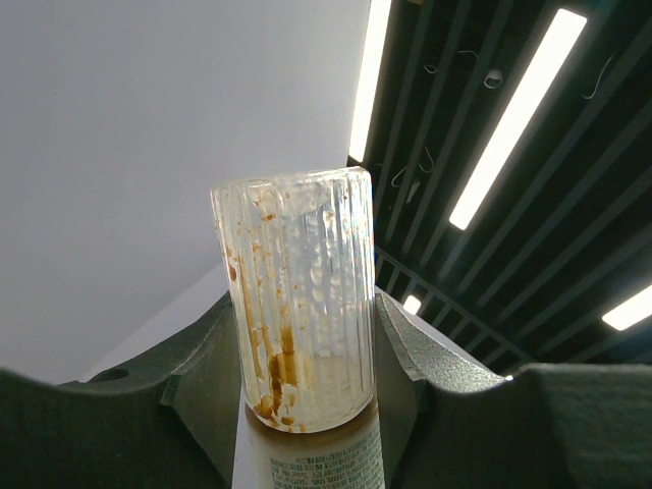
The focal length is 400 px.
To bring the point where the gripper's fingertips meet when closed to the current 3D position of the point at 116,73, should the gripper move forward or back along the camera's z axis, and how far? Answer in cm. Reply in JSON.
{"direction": "forward", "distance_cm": 40.4}

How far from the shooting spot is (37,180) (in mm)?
558

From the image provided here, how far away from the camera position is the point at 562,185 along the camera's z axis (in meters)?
1.863

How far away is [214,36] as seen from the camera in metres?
0.632

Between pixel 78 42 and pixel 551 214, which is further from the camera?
pixel 551 214

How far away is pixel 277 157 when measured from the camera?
95.3 cm

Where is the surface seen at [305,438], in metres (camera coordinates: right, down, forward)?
(-0.008, 0.059, 0.123)

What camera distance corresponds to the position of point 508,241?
2.340 meters

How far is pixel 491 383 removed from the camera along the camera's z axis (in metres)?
0.068

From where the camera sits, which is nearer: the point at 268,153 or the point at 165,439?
the point at 165,439

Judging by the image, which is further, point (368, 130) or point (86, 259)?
point (368, 130)

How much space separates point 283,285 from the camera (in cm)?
11.2

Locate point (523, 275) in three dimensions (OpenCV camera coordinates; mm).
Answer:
(1201, 162, 2464)

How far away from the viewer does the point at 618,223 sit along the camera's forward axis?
1809 mm

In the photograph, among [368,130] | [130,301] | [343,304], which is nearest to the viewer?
[343,304]

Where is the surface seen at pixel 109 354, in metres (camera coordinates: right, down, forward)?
(-0.499, 0.237, 0.897)

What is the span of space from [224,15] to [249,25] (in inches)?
2.15

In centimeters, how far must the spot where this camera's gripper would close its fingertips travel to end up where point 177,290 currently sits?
89.2

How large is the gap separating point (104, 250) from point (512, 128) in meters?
1.742

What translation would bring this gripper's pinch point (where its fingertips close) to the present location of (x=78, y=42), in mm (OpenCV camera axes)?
(-308, -279, 347)

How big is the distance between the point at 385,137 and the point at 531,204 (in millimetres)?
891

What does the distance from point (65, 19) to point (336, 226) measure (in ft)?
1.797

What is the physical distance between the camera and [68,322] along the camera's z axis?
75.5 centimetres

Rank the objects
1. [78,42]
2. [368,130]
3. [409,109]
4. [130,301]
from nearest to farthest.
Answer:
[78,42], [130,301], [409,109], [368,130]

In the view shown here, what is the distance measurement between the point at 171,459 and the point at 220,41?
0.702 m

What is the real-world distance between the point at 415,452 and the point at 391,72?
7.191ft

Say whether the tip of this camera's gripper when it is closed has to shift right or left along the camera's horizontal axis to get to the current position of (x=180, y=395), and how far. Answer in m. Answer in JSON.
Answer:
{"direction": "left", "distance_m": 0.021}
